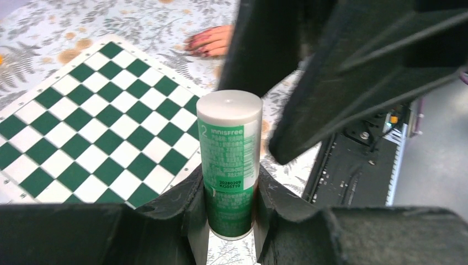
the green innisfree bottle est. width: 2.2cm
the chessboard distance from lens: 41.3cm
